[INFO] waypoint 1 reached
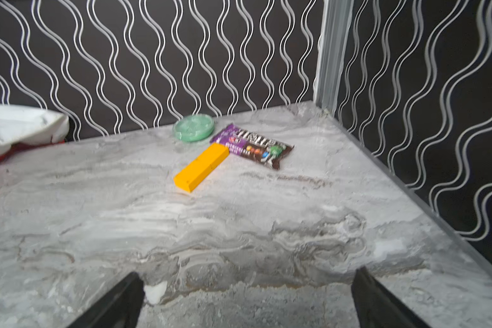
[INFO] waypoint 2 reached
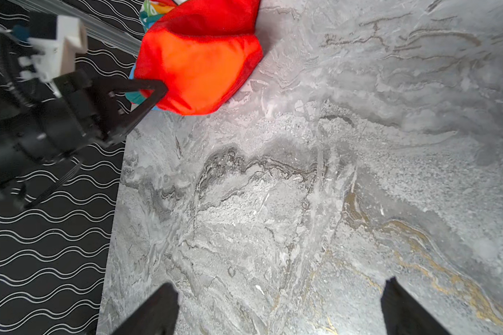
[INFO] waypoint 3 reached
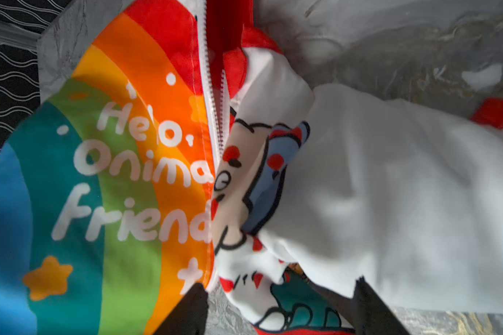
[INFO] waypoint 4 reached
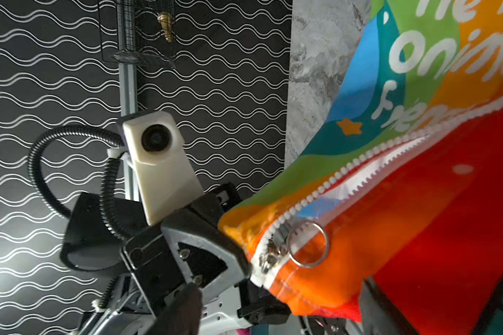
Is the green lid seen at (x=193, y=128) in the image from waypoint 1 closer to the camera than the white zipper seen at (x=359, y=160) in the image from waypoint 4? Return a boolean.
false
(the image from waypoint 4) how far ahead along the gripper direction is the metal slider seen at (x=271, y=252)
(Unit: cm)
3.0 centimeters
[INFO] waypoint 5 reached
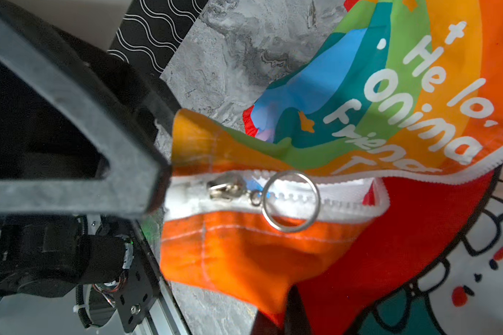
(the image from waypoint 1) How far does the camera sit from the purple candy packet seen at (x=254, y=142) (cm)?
33.4 centimeters
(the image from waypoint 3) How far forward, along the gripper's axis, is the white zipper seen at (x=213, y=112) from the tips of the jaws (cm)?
11.8 centimeters
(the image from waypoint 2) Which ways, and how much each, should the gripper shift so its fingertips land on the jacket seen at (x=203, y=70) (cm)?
9.3 centimeters to the left, then 3.9 centimeters up, then 26.6 centimeters forward
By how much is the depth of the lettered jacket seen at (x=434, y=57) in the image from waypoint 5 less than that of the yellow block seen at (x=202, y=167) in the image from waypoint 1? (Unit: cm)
12.1 centimeters
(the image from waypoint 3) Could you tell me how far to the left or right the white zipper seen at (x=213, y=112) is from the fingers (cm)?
4.8 centimeters to the left
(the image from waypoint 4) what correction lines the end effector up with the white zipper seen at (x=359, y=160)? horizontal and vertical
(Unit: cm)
4.3 centimeters to the right, then 2.8 centimeters up
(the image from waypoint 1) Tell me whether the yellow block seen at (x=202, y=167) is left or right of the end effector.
left
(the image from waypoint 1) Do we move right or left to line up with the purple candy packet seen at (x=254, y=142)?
right
